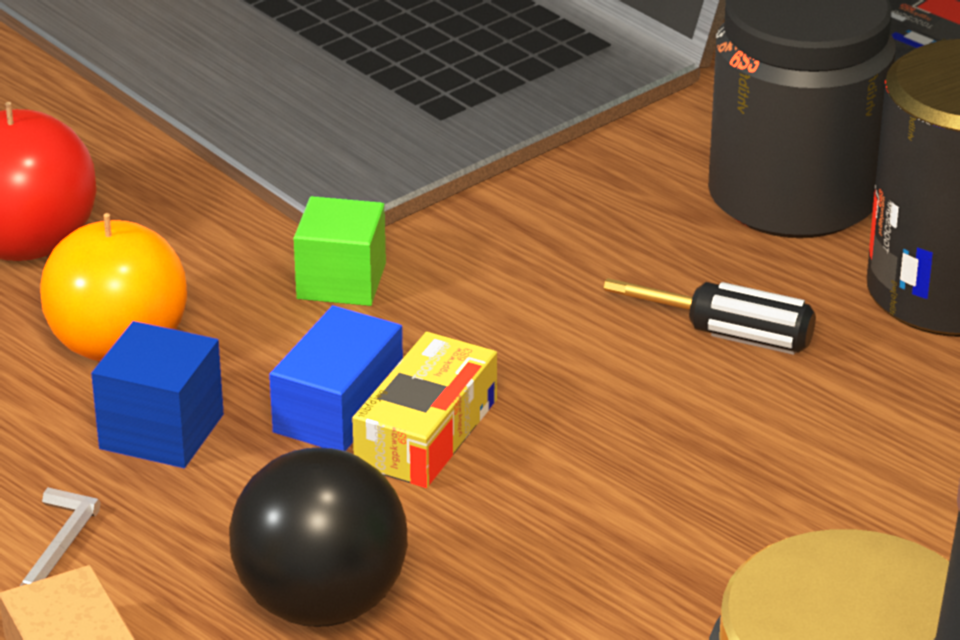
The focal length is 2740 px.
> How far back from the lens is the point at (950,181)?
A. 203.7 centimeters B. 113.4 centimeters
B
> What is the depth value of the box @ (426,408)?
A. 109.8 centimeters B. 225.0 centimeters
A
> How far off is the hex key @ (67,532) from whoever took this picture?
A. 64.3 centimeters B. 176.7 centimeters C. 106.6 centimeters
C
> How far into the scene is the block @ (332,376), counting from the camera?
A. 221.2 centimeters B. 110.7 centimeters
B
